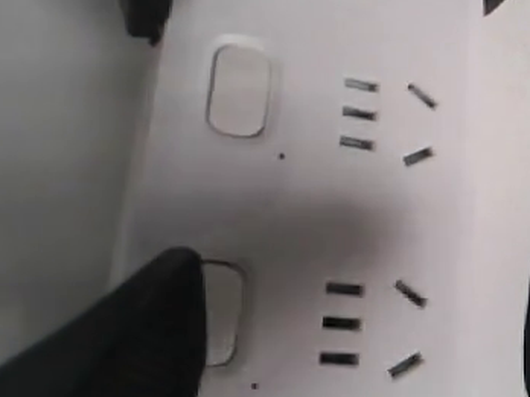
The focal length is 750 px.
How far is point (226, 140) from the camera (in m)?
0.14
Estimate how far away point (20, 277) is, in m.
0.15
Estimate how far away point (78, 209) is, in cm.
15.3
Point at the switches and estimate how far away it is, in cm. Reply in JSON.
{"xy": [238, 90], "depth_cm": 14.2}
